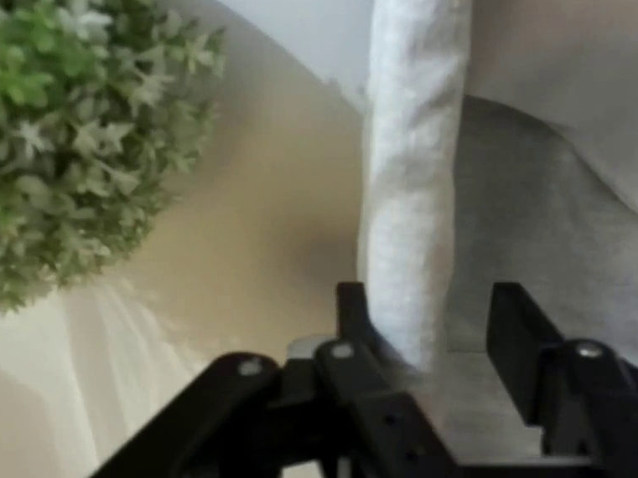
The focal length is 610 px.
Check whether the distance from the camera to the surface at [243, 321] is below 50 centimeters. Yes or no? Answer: Yes
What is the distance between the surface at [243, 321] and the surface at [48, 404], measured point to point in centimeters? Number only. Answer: 8.7
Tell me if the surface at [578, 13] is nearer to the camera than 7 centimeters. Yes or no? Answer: No
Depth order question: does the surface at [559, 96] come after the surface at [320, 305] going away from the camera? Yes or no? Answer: No
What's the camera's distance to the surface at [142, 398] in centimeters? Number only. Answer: 23.9
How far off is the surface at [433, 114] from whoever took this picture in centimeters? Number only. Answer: 12.7
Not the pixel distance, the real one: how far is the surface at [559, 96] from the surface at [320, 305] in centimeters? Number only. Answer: 10.7
